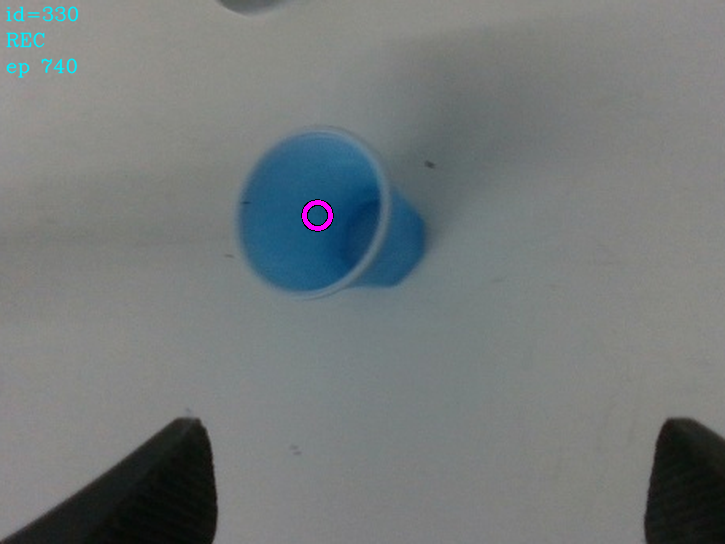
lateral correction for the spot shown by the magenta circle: Left.
